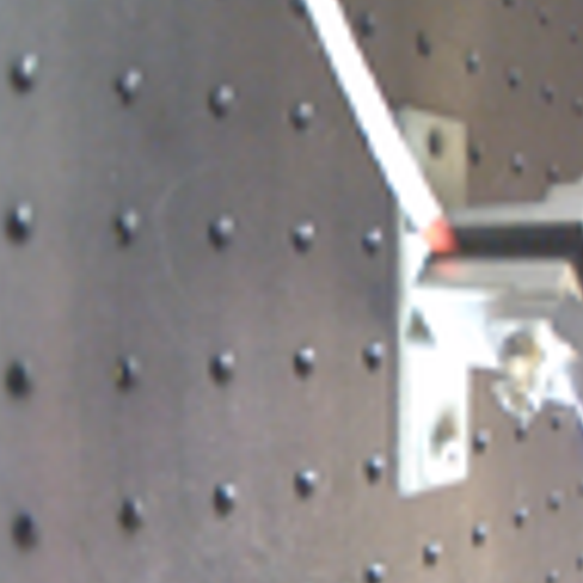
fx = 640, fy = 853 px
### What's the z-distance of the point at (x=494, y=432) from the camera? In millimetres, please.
217 mm

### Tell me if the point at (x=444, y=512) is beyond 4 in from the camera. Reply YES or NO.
YES

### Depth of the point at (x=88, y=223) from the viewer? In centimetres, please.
13.7 cm

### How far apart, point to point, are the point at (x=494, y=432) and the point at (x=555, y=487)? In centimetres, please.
4.8 cm

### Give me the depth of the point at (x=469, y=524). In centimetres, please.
20.9 cm

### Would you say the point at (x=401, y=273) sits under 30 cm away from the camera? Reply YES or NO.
YES

